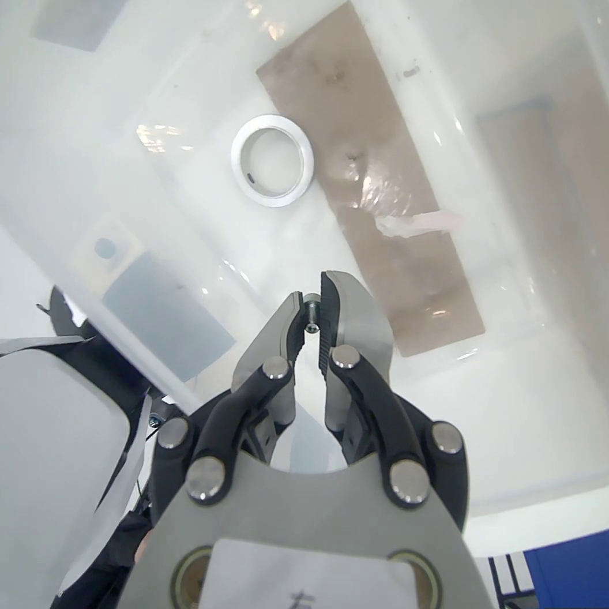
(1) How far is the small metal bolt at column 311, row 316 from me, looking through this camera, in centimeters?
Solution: The depth is 12.2cm.
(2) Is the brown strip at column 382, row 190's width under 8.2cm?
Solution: Yes.
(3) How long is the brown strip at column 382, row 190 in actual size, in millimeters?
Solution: Around 217mm long.
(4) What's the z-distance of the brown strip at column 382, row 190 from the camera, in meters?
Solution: Estimated at 0.167m.
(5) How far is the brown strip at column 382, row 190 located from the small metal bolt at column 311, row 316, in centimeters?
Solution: Roughly 9.6cm in a straight line.
